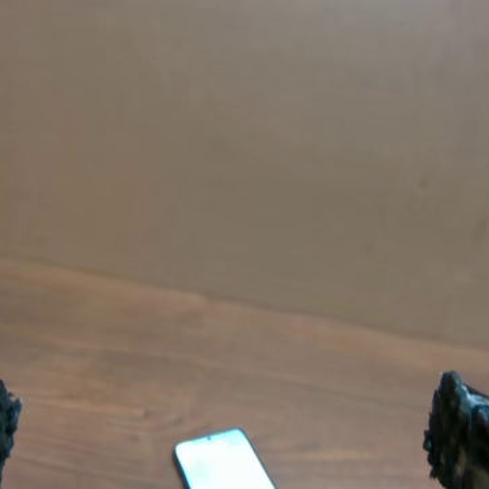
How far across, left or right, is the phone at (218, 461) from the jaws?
Left by 8 mm

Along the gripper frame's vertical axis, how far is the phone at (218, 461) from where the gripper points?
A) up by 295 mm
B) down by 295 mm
B) down by 295 mm

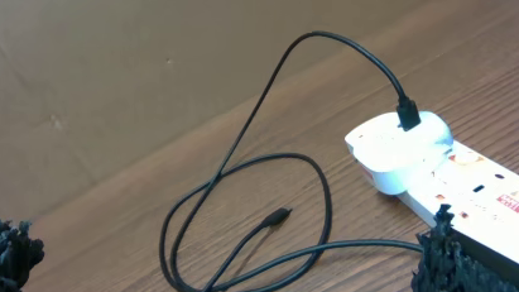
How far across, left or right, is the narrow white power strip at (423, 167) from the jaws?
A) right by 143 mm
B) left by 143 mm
A) right by 143 mm

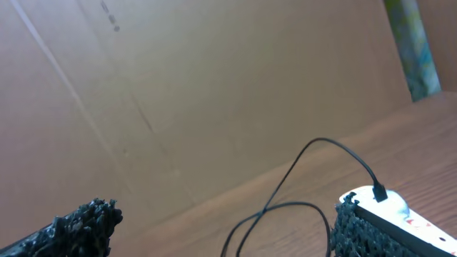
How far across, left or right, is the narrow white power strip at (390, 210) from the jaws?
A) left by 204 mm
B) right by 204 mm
B) right by 204 mm

